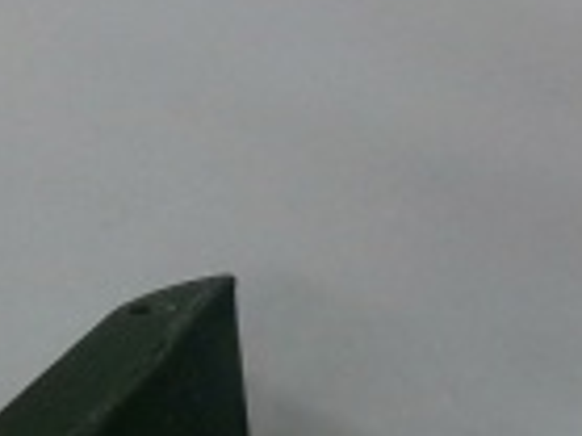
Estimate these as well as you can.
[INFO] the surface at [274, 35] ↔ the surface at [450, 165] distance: 0.035 m
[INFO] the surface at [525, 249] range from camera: 0.111 m
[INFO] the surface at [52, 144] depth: 0.135 m
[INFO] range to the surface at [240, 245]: 0.121 m
